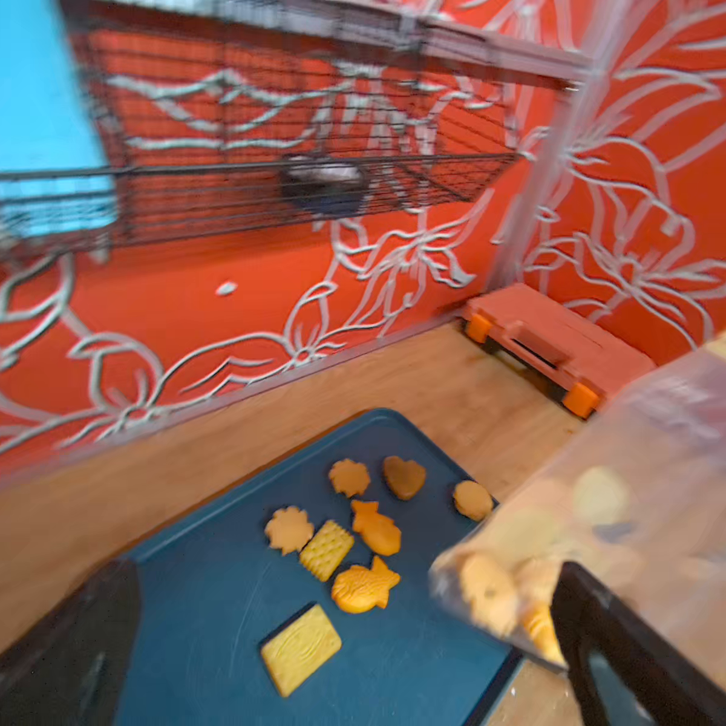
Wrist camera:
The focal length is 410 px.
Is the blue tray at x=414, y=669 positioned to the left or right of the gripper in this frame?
right

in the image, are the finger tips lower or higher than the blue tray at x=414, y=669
higher

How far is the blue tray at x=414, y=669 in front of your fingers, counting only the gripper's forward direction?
12.1 centimetres

